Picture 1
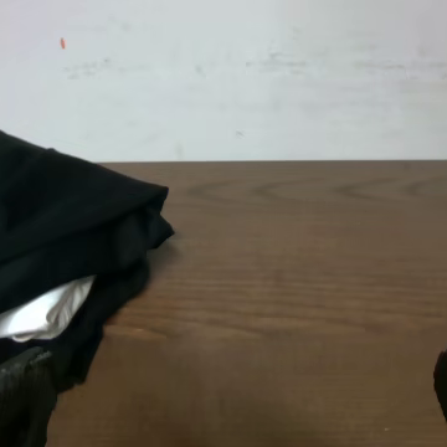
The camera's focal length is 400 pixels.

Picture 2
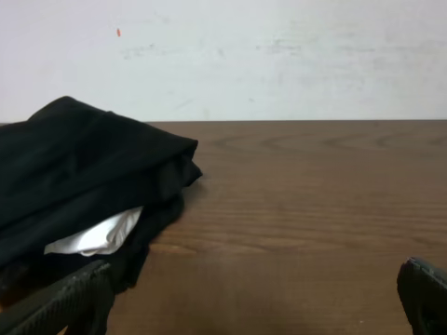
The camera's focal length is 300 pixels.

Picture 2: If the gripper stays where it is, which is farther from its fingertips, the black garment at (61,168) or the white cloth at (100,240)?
The black garment
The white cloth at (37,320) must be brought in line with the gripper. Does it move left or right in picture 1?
Right
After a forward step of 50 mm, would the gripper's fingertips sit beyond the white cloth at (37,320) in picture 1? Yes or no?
No
